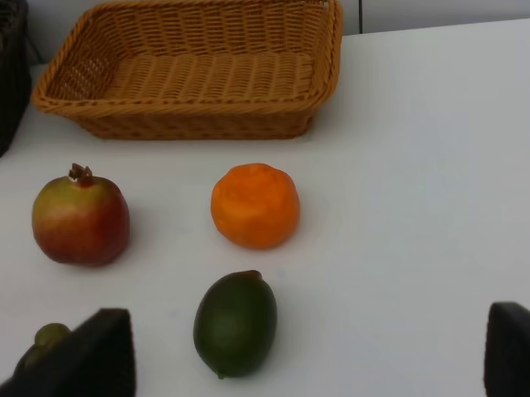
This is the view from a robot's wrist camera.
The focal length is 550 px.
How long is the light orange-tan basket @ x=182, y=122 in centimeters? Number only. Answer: 30
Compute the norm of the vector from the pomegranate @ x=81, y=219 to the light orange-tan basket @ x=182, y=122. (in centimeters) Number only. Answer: 15
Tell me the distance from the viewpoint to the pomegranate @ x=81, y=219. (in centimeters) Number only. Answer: 42
